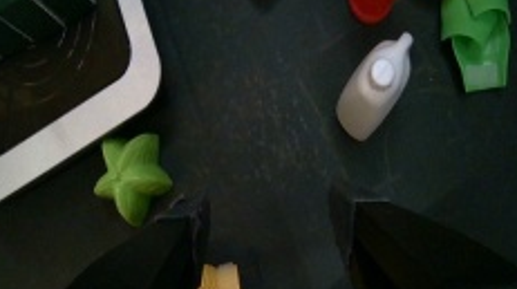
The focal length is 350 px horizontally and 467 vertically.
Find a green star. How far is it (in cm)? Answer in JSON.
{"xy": [128, 178], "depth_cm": 21.5}
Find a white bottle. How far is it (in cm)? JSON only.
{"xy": [374, 88], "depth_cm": 17.5}
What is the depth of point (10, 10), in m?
0.204
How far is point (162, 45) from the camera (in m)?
0.255
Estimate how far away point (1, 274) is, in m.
0.254
